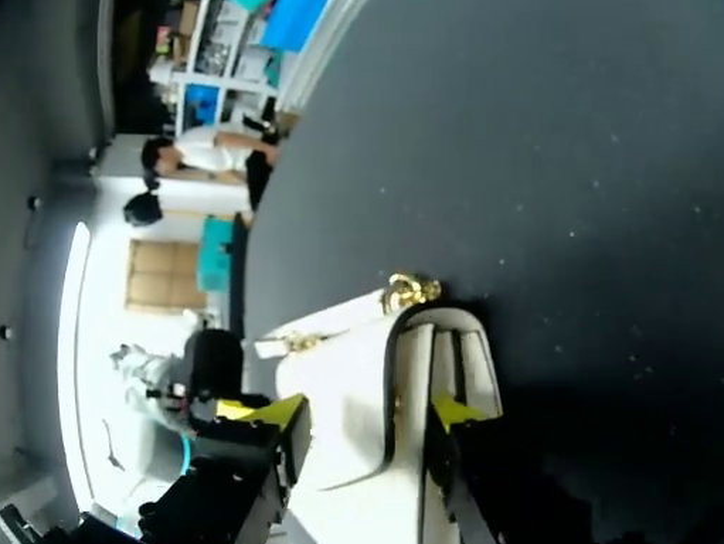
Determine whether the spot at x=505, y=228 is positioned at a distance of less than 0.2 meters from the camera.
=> Yes.
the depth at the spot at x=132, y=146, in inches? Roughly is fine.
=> 110 inches.
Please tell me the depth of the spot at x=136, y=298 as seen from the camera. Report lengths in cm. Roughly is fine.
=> 250 centimeters.
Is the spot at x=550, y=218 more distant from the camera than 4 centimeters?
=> Yes.
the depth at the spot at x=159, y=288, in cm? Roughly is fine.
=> 265 centimeters.
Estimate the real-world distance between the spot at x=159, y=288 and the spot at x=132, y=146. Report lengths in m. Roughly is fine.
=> 2.00 meters.
